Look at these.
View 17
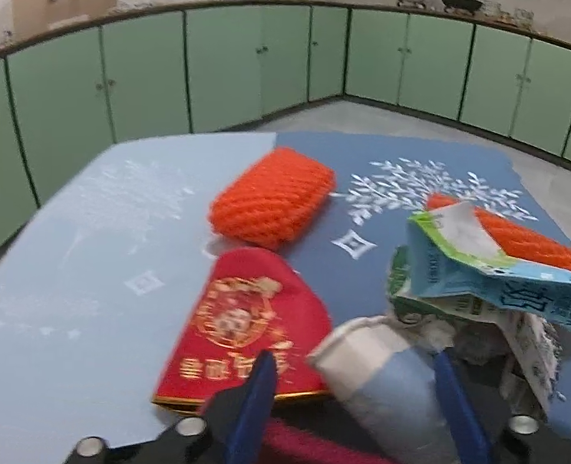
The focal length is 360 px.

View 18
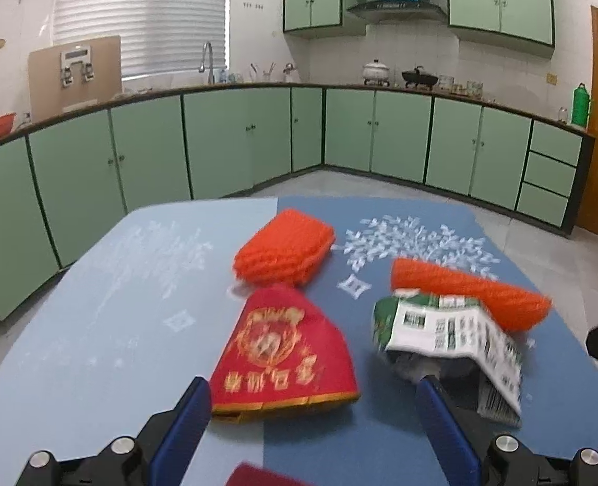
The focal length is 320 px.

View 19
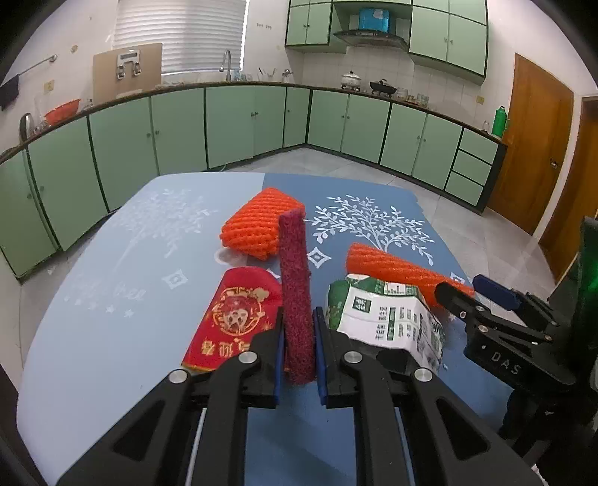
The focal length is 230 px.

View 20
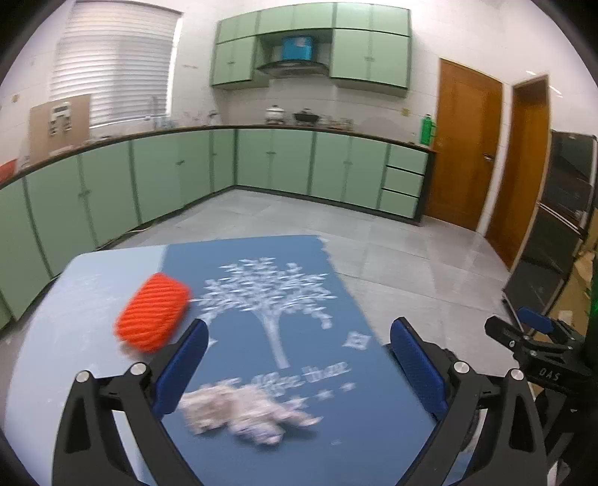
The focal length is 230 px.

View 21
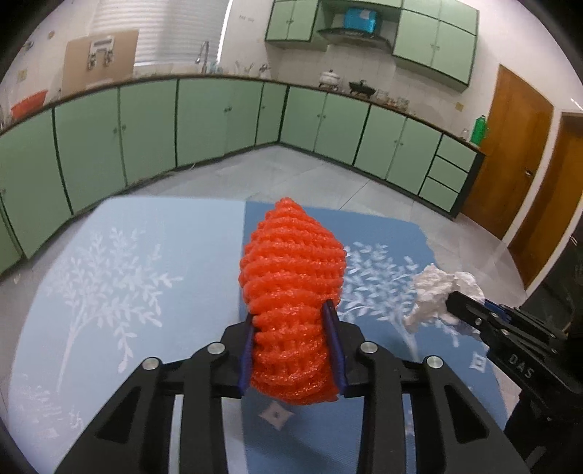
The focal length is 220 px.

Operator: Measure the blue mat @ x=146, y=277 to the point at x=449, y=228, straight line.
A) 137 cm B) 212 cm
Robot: B
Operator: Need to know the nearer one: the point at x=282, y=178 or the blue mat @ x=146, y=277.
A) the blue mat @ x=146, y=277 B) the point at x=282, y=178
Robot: A
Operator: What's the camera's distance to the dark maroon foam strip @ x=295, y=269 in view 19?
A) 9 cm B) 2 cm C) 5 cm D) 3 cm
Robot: A
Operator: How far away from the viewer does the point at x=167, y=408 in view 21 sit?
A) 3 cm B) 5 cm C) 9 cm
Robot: B
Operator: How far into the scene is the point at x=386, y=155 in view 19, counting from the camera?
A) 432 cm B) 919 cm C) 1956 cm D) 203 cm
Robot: D
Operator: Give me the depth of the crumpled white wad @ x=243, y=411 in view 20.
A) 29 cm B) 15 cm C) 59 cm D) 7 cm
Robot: B
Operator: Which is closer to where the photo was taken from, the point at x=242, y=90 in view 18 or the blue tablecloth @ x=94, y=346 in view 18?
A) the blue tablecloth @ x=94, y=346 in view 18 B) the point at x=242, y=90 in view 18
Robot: A
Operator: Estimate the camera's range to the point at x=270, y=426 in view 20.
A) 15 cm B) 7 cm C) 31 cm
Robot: A
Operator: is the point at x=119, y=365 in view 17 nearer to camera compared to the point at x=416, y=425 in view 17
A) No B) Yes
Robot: A
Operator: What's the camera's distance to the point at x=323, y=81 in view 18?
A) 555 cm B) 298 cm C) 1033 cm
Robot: B
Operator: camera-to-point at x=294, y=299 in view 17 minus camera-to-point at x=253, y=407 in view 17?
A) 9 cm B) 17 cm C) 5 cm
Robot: A
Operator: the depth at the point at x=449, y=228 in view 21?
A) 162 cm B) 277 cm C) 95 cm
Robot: A
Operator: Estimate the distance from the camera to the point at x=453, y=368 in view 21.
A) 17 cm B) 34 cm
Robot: A
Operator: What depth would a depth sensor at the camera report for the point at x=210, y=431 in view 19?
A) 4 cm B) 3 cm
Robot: A
